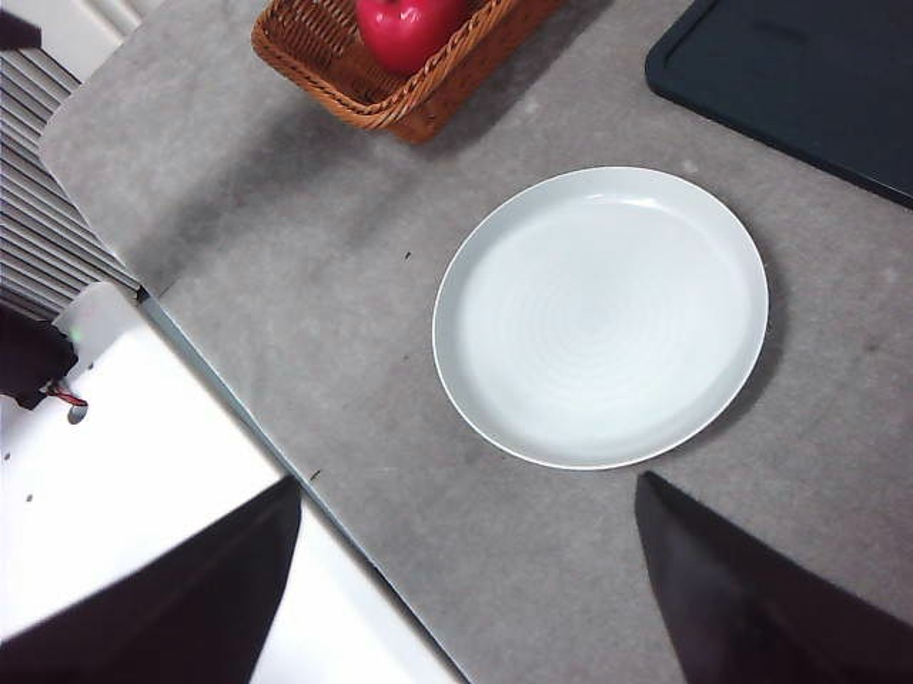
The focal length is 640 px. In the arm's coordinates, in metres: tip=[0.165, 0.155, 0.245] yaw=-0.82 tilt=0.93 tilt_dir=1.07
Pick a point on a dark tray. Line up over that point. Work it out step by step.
Dark tray: pixel (809, 77)
Where the gripper would land: (646, 612)
Gap right in the image: about 0.131 m
Gap up in the image: about 0.285 m
Image right, in the arm's axes = (cos(yaw), sin(yaw)) = (cos(-0.82), sin(-0.82)) = (0.682, -0.731)
Image up, in the arm's axes = (-sin(yaw), cos(yaw)) = (0.731, 0.682)
Move = gap right * image right + gap up * image up = 0.131 * (0.682, -0.731) + 0.285 * (0.731, 0.682) = (0.298, 0.099) m
Goal = tip + move = (0.165, 0.155) + (0.298, 0.099) = (0.463, 0.254) m
Length of the move = sqrt(0.298^2 + 0.099^2) = 0.314 m
Lined up before moving (within 0.02 m)? 0.314 >= 0.02, so no
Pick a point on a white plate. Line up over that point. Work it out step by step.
White plate: pixel (601, 307)
Where the gripper would land: (646, 612)
Gap right in the image: about -0.003 m
Gap up in the image: about 0.162 m
Image right, in the arm's axes = (cos(yaw), sin(yaw)) = (cos(-0.82), sin(-0.82)) = (0.682, -0.731)
Image up, in the arm's axes = (-sin(yaw), cos(yaw)) = (0.731, 0.682)
Move = gap right * image right + gap up * image up = -0.003 * (0.682, -0.731) + 0.162 * (0.731, 0.682) = (0.116, 0.113) m
Goal = tip + move = (0.165, 0.155) + (0.116, 0.113) = (0.281, 0.268) m
Length of the move = sqrt(0.116^2 + 0.113^2) = 0.162 m
Lined up before moving (within 0.02 m)? 0.162 >= 0.02, so no
